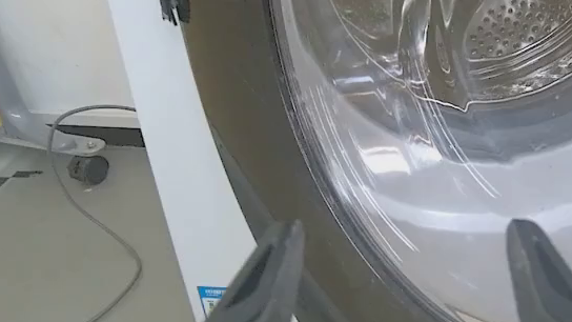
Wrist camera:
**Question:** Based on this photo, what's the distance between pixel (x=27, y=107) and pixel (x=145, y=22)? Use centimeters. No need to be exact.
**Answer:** 84

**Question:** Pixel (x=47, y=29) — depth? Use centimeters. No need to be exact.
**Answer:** 109

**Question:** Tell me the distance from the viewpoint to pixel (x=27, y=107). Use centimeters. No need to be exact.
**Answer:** 118

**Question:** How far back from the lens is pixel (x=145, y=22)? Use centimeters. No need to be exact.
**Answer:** 44

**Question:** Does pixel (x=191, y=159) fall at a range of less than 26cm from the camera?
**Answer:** No

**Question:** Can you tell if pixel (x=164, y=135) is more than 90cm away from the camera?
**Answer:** No

